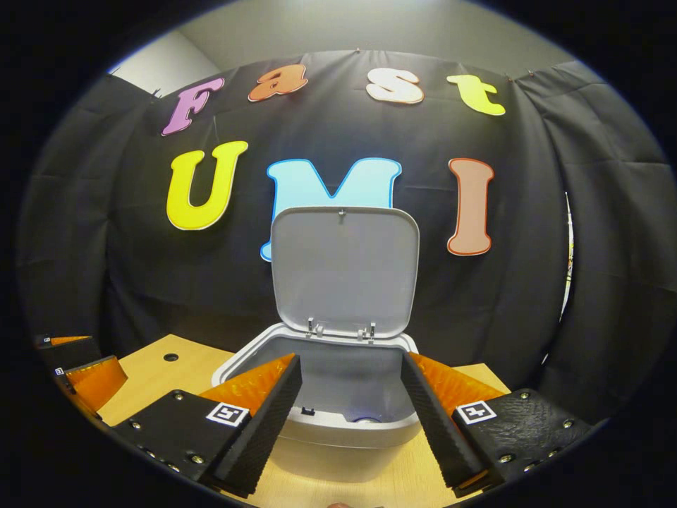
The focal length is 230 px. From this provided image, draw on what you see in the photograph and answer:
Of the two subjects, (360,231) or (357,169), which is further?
(357,169)

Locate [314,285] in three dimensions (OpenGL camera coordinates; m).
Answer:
(-0.033, -0.047, -0.294)

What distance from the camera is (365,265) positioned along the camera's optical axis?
27.6 centimetres

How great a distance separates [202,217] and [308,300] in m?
0.463

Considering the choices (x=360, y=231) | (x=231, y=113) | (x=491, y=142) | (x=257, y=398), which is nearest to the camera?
(x=257, y=398)

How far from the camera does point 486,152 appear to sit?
0.483 m

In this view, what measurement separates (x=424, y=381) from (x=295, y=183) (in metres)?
0.529

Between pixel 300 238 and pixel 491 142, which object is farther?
pixel 491 142

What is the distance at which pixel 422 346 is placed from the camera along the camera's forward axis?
57.5cm

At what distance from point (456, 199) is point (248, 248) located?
0.556 meters

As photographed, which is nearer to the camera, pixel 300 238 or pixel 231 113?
pixel 300 238

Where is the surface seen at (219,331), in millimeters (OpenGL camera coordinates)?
(-383, -274, -606)

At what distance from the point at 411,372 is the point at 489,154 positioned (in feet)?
2.219

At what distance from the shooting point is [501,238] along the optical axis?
52.3 cm

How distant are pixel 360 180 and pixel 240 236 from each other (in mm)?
347

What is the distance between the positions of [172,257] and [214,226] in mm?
211

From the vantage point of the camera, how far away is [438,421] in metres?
0.061

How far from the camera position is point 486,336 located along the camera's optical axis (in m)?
0.559

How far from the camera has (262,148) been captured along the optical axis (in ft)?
1.763

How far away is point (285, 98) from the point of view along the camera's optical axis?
533mm

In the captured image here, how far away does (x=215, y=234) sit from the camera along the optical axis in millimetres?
561

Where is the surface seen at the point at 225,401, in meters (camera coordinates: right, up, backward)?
(-0.055, -0.078, -0.074)

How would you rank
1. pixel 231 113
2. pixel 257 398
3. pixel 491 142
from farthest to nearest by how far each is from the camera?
pixel 231 113 > pixel 491 142 > pixel 257 398
